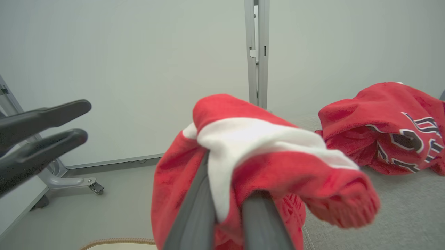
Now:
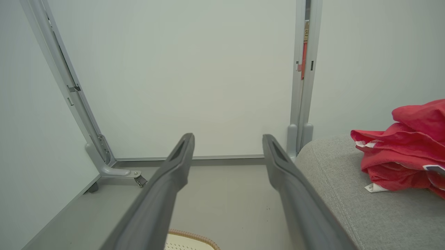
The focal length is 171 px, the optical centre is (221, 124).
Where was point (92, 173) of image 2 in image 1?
[38, 186]
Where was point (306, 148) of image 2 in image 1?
hidden
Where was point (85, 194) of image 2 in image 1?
[32, 211]
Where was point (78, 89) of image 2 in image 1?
[6, 91]
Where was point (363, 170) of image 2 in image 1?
hidden
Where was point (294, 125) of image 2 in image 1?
hidden
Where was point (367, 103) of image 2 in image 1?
[319, 87]
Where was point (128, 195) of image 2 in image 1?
[84, 205]
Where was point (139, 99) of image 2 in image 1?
[82, 97]
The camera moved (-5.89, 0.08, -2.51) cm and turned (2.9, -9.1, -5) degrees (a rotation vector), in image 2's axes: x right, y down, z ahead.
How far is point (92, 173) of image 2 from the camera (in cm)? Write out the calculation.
Match in image 1: (38, 186)
Lens distortion: too large to triangulate
Depth ≈ 78.2 cm
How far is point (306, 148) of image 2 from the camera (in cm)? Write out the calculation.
Match in image 1: hidden, so can't triangulate
Depth ≈ 45.7 cm
